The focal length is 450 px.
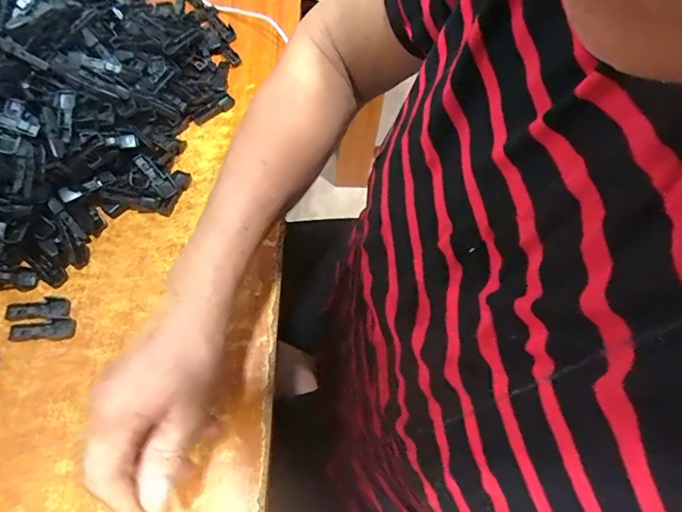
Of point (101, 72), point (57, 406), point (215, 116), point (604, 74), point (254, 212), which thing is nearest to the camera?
point (604, 74)

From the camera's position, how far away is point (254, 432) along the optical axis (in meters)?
0.35

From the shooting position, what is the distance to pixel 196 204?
436 mm

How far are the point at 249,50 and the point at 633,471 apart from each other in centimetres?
53.6

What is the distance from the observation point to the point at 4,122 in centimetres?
35.6

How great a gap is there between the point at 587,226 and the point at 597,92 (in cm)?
4.8

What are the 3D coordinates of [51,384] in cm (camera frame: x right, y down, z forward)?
(-23.5, 10.4, 35.1)

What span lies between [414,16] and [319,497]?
447 millimetres

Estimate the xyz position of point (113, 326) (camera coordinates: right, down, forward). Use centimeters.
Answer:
(-19.7, 6.0, 37.6)

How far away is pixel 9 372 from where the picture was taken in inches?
13.78

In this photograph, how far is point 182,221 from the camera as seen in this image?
1.394 feet

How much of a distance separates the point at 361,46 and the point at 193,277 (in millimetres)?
189

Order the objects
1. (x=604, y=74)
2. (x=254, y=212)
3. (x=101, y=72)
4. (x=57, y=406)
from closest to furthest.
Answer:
(x=604, y=74) → (x=254, y=212) → (x=57, y=406) → (x=101, y=72)

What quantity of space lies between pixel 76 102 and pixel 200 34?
0.20m

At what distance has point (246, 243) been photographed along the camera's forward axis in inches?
11.41

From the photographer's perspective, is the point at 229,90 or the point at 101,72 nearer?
the point at 101,72

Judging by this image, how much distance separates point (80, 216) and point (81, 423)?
17.8 centimetres

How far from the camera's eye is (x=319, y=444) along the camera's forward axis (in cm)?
50.4

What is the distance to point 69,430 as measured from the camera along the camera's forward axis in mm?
339

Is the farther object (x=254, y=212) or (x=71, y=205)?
(x=71, y=205)

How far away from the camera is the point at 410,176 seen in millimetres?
257

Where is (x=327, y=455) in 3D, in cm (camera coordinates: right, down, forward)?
(-1.7, 21.5, 49.7)

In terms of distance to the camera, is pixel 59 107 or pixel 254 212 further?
pixel 59 107
